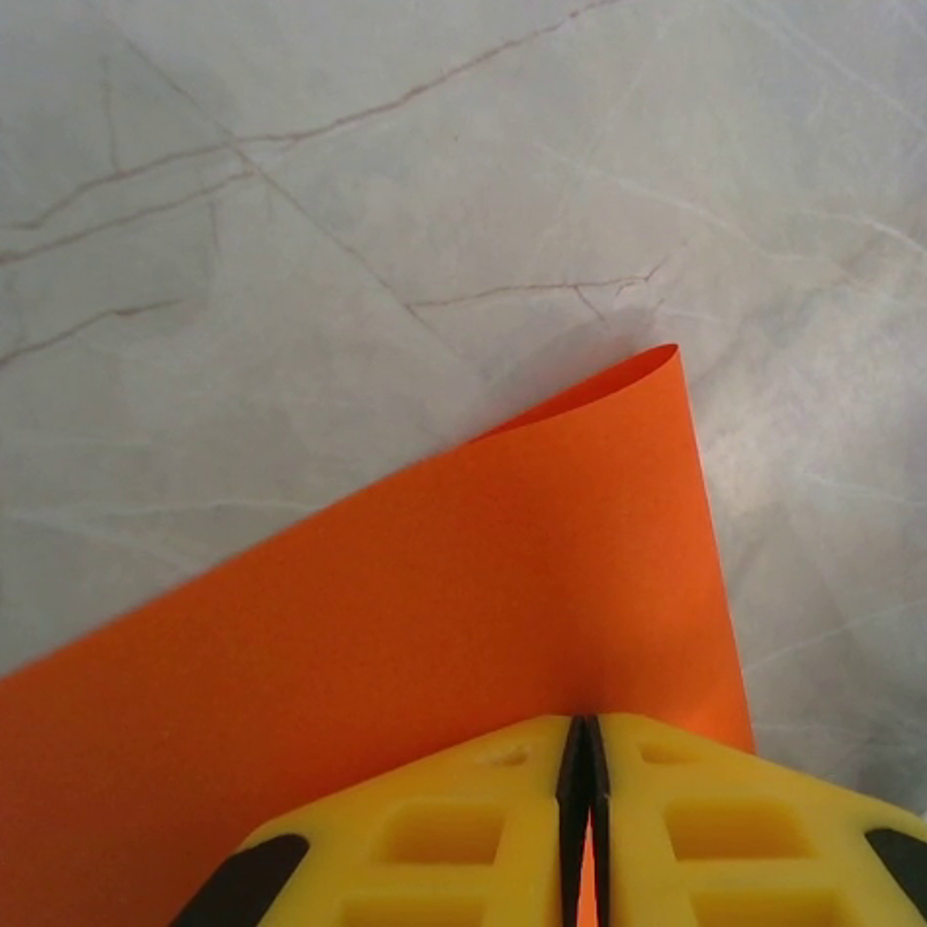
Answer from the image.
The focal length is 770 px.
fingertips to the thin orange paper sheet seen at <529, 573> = 2.7 centimeters
